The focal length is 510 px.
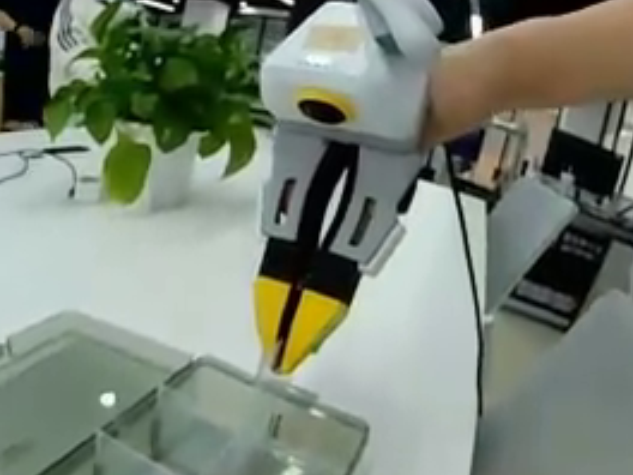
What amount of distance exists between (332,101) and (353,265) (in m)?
0.082

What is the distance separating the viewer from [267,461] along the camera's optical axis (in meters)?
0.288

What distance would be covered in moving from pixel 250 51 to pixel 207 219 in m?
0.266

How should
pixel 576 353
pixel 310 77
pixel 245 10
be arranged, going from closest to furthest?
pixel 310 77, pixel 576 353, pixel 245 10

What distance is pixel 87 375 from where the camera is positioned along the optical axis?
0.288 meters

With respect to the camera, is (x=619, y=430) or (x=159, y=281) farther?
(x=159, y=281)

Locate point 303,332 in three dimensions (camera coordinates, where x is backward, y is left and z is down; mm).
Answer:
(-250, 6, 47)

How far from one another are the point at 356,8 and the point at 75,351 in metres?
0.274

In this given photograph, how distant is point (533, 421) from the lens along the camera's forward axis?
0.331 m

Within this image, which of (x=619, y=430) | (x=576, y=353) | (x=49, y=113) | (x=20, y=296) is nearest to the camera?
(x=619, y=430)

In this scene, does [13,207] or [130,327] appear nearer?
[130,327]

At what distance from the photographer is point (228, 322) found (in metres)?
0.454

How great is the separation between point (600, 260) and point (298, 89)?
2962mm

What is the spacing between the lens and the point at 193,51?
0.662m

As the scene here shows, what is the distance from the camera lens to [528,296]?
9.553ft

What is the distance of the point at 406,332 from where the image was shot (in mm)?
530

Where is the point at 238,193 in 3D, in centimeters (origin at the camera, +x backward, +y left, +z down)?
(-95.7, 14.7, -8.6)

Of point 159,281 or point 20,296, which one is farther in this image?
point 159,281

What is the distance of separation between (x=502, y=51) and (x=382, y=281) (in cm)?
43.1

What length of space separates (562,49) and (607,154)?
3.338m

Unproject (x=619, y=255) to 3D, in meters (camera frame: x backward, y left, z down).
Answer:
(-2.520, -1.739, 0.051)

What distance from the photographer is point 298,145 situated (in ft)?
0.889

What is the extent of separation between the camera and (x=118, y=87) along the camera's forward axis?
0.643 m
